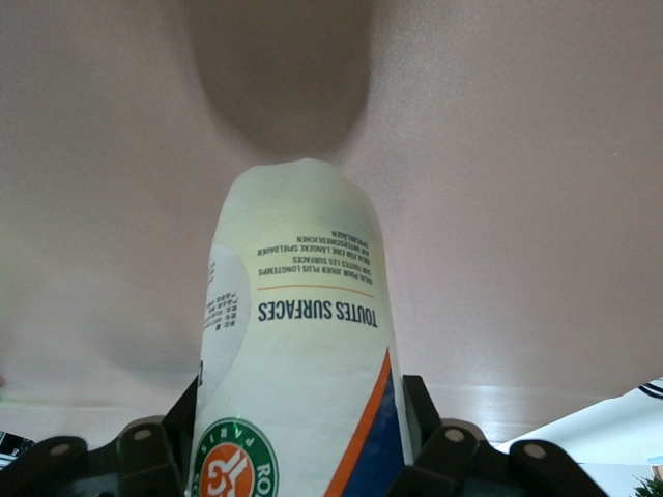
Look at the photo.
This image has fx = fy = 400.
In this picture, how far from the camera is pixel column 268, row 430 in millimeters? A rough figure will do. Digits only. 104
Can you tell me which is farther away, pixel column 647, row 287 or pixel column 525, row 228? pixel column 647, row 287
How far does pixel column 472, row 212 lie from the point of view of this shot in millimeters? A rough figure will do. Digits only. 253
